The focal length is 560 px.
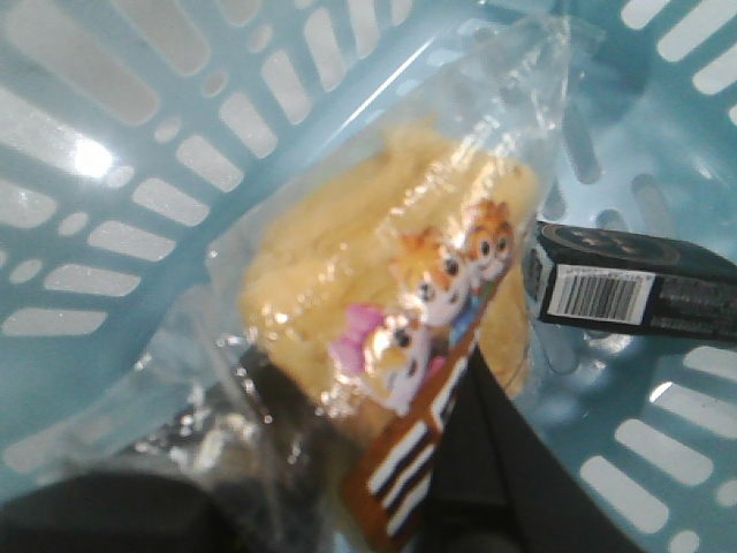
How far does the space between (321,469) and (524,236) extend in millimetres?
64

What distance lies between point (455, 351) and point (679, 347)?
171 mm

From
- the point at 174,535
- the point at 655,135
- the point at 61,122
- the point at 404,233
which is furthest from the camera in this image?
the point at 655,135

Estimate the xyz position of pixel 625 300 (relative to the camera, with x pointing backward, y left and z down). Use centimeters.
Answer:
(-18.8, -8.5, 1.6)

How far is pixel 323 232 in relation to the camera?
0.334ft

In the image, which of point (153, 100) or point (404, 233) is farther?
point (153, 100)

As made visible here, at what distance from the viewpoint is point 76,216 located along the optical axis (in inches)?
6.39

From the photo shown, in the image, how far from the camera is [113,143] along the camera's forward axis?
0.151 m

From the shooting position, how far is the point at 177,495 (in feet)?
0.224

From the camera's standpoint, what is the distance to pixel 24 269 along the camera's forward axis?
0.532 ft

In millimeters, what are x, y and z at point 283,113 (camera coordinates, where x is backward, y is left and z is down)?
(-212, 32, -52)

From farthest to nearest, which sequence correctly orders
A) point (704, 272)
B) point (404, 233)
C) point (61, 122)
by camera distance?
point (704, 272), point (61, 122), point (404, 233)

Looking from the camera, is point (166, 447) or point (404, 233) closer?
point (166, 447)

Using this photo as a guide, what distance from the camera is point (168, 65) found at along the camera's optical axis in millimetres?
145

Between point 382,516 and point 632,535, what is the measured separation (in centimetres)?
13.1

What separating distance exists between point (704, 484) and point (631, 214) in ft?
0.375

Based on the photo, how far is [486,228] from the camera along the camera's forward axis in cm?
10.4

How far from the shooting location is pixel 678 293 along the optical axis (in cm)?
18.7

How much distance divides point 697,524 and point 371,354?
0.430 ft

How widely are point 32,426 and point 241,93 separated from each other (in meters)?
0.127

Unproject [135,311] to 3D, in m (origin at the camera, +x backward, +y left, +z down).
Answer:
(-0.236, 0.097, 0.025)

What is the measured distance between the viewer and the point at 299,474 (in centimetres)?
7.8

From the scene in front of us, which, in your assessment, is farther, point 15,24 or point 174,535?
point 15,24
